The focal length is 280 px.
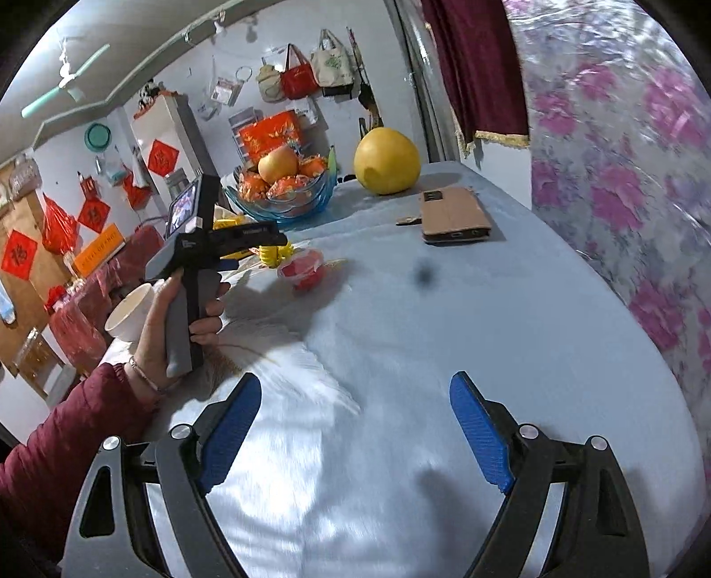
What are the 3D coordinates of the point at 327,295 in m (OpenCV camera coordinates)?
(-0.031, 0.008, 0.300)

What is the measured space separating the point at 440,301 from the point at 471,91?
885 mm

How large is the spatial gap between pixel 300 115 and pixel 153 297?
217.2 centimetres

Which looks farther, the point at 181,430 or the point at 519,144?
the point at 519,144

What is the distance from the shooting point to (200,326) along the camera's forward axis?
24.1 centimetres

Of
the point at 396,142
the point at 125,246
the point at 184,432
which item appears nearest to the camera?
the point at 184,432

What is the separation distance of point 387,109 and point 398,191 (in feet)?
6.162

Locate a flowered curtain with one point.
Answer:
(623, 155)

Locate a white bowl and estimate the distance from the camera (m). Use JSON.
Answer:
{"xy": [129, 317], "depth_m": 0.316}

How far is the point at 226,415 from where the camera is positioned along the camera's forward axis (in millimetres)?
84

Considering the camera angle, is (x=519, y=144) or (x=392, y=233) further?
(x=519, y=144)

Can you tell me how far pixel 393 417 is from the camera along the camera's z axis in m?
0.168

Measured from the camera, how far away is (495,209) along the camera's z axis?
355mm

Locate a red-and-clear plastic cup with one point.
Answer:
(304, 267)

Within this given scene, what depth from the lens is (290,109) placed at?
5.803ft

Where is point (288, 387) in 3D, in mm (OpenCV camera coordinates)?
(-56, 82, 213)

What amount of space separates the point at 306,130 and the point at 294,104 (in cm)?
27.8

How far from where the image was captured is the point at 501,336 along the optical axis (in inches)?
7.49

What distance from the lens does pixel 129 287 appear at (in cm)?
132.8

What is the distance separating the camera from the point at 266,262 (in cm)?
38.7
